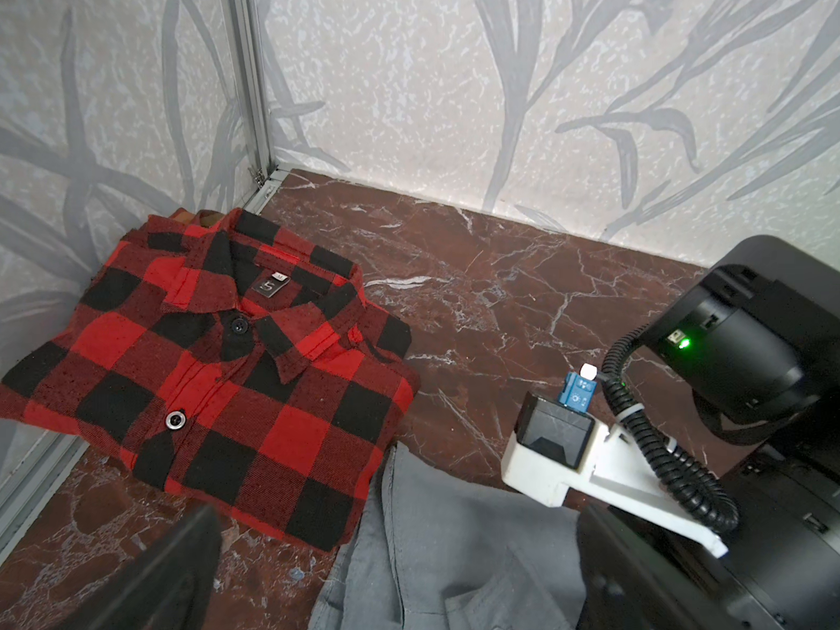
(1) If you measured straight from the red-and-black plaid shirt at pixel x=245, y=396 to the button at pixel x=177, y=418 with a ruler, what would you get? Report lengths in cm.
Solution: 4.6
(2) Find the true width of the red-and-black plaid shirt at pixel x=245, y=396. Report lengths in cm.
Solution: 27.7
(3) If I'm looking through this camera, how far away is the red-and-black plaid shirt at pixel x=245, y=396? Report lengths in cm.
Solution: 27.4
